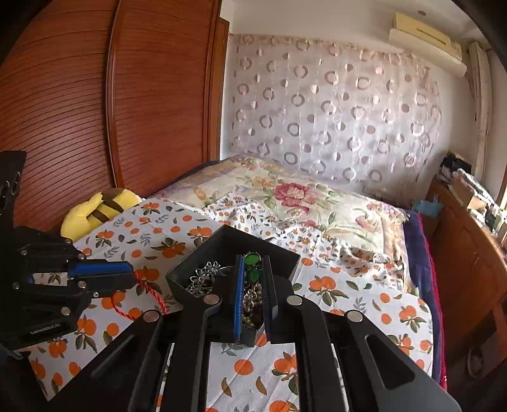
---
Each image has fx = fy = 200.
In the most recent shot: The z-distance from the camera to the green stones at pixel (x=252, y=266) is 12.5 centimeters.
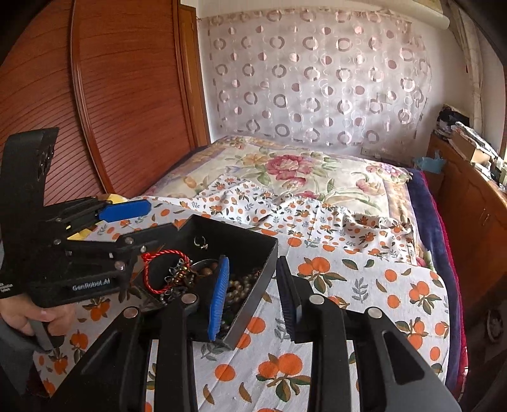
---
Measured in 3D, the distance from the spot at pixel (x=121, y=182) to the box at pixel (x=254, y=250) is 91.2 centimeters.
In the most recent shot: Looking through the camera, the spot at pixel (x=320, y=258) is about 25.8 centimeters away.
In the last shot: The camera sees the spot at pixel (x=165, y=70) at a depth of 83.8 centimeters.
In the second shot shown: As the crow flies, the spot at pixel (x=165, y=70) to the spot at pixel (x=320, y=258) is 124.9 centimeters.
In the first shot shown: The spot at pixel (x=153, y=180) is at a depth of 99.2 centimeters.
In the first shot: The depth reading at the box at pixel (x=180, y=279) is 23.6 centimeters.
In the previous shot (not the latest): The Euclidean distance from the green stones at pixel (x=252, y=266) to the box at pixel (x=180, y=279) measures 15.5 centimeters.
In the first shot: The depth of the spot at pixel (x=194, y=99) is 104.9 centimeters.
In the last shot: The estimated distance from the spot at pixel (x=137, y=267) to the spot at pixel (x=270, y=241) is 21.6 centimeters.
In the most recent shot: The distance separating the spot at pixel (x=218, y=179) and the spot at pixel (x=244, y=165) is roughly 22.0 centimeters.
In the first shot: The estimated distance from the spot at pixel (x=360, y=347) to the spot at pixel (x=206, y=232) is 34.5 centimeters.
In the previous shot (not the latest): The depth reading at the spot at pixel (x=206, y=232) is 36.9 centimeters.
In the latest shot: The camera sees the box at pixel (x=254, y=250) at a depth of 23.6 centimeters.
